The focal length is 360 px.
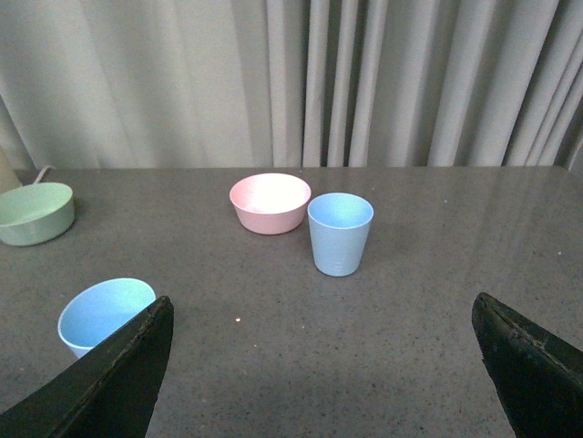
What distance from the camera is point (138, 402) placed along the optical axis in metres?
0.081

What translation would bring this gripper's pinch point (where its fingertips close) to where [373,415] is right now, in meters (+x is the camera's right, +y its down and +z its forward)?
(0.061, 0.140, 0.204)

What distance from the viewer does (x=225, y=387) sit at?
1.075 ft

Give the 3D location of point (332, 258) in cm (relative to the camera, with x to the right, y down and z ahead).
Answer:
(4.7, 4.2, 42.9)

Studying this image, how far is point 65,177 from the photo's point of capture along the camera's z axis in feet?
2.253

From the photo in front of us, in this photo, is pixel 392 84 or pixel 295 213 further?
pixel 392 84

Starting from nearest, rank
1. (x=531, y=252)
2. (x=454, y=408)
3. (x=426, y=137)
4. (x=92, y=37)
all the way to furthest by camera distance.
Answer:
(x=454, y=408), (x=531, y=252), (x=92, y=37), (x=426, y=137)

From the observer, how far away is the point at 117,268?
46.6cm

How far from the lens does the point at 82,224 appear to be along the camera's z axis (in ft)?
1.814

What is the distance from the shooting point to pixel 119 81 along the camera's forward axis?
626mm

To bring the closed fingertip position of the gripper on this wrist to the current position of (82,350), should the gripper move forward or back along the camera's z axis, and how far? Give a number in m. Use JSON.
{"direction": "forward", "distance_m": 0.168}

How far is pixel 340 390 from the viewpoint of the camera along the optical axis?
0.324m

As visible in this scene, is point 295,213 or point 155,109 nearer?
point 295,213

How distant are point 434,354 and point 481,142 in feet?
1.613

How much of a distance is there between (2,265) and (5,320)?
115 mm

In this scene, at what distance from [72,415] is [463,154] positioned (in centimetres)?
77.4

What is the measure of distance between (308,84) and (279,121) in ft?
0.272

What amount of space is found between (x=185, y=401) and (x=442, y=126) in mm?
621

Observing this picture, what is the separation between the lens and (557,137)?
657mm

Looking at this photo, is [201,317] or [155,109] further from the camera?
[155,109]

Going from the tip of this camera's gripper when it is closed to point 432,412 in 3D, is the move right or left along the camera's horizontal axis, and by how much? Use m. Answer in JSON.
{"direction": "right", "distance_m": 0.112}

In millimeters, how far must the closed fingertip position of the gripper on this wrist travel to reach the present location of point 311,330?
293

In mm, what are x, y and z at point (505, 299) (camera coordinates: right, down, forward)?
(245, 88, 413)

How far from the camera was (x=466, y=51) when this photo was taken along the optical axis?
0.590 m

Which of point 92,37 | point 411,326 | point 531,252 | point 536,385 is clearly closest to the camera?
point 536,385

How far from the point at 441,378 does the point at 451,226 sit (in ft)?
0.873

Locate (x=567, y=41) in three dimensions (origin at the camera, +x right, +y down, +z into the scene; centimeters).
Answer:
(42.4, -27.9, 55.2)
